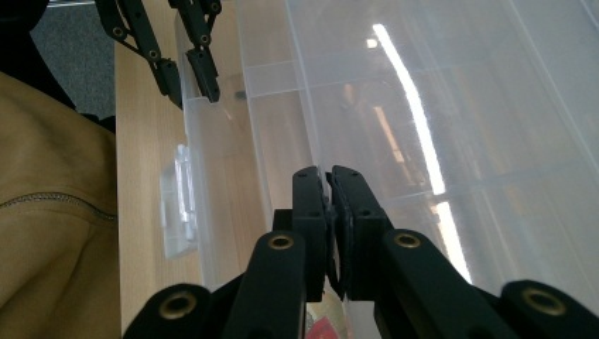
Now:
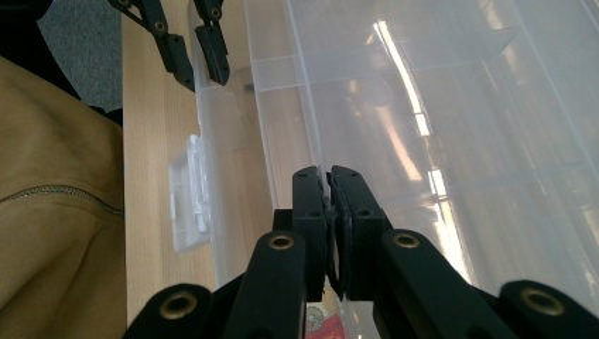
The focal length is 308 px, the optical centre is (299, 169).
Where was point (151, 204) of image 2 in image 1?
[144, 210]
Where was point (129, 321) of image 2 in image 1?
[124, 324]
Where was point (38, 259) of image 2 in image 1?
[31, 266]
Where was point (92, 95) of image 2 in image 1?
[89, 100]
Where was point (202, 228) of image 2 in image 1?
[190, 235]
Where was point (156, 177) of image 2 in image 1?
[148, 183]
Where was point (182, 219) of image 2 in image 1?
[172, 225]
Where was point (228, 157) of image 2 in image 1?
[219, 163]
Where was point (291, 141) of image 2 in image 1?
[281, 147]
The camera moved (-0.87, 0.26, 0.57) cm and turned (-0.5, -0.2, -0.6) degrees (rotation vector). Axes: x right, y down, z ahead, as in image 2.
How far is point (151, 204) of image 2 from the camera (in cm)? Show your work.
Same point in image 1: (144, 210)
Lens distortion: small
Corrected for the turn = (144, 210) rotated by (0.5, 0.2, 0.6) degrees = (145, 206)
Parallax in x = 145 - 151 = -6 px, too small to triangulate
Depth by eye ≈ 27.6 cm
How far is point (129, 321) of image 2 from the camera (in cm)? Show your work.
Same point in image 1: (124, 324)
Lens distortion: small
Corrected for the turn = (124, 324) rotated by (0.5, 0.2, 0.6) degrees = (125, 319)
Parallax in x = 125 - 129 = -4 px, too small to triangulate
Depth by eye ≈ 24.5 cm
